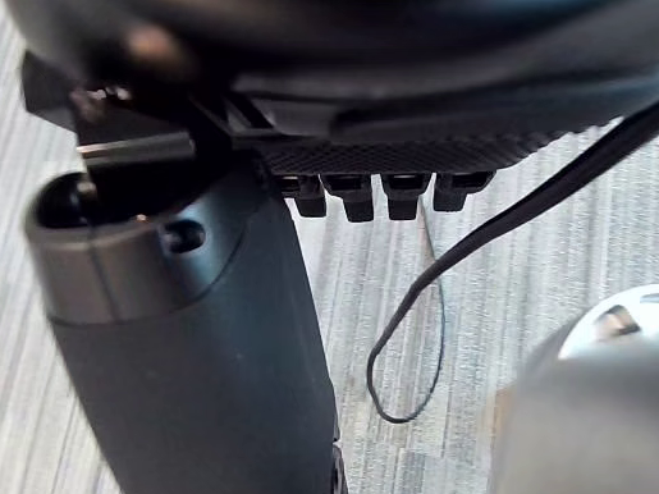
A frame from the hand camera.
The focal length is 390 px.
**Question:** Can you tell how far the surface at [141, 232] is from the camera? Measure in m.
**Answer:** 0.048 meters.

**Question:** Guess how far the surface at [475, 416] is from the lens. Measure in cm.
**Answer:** 52.4 centimeters.

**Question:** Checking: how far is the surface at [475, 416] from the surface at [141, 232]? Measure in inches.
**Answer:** 22.9 inches.

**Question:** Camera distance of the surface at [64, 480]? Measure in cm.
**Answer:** 72.9 centimeters.

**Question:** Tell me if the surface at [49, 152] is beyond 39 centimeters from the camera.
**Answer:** Yes.

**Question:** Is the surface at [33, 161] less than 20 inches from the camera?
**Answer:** No.

